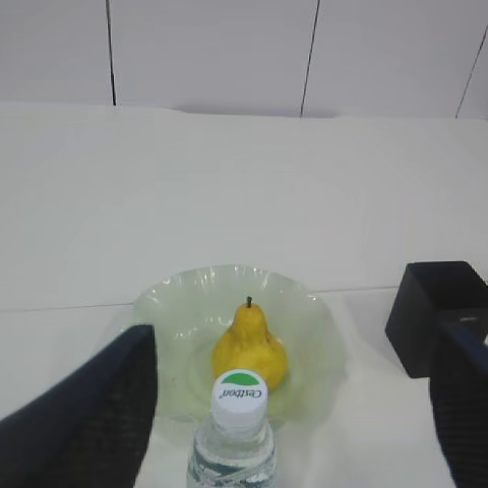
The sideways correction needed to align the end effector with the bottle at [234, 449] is 3.2 centimeters to the left.
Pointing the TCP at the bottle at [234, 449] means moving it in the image down.
